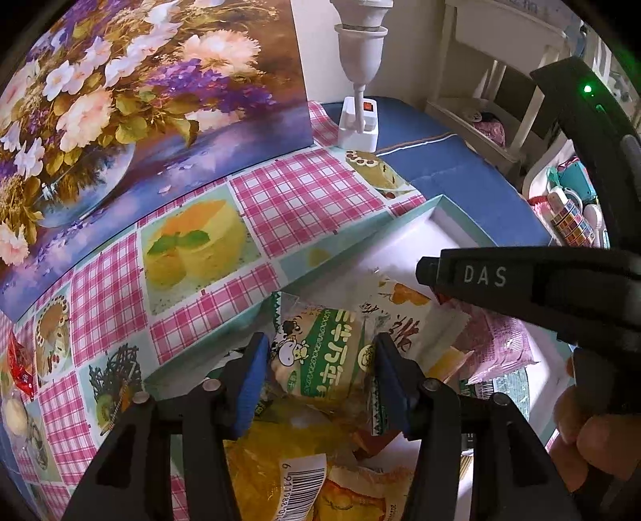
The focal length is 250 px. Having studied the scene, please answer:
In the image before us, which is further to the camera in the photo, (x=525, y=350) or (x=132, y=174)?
(x=132, y=174)

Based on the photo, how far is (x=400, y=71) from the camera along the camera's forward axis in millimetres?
326

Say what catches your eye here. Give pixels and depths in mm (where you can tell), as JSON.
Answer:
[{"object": "pink checked tablecloth", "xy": [293, 192], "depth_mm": 236}, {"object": "cow drawing", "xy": [287, 352], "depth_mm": 110}, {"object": "flower painting", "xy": [120, 120]}]

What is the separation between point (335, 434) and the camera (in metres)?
0.111

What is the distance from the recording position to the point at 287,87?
0.687ft

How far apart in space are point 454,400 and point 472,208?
0.242 meters

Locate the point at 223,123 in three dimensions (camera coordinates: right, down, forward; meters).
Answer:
(-0.100, -0.159, 0.207)

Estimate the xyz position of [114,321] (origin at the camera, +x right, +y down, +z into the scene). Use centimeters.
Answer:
(-19.4, 4.3, 17.0)

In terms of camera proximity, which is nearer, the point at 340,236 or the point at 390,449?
the point at 390,449

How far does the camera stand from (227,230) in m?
0.214

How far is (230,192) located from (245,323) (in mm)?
151

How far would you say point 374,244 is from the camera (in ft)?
0.630

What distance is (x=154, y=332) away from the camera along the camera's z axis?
6.64 inches

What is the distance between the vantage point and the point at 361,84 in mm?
145

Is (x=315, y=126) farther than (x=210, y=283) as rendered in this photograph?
Yes

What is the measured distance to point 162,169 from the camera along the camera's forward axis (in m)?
0.205

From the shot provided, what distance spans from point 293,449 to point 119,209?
284mm

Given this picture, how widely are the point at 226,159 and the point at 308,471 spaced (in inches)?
11.08
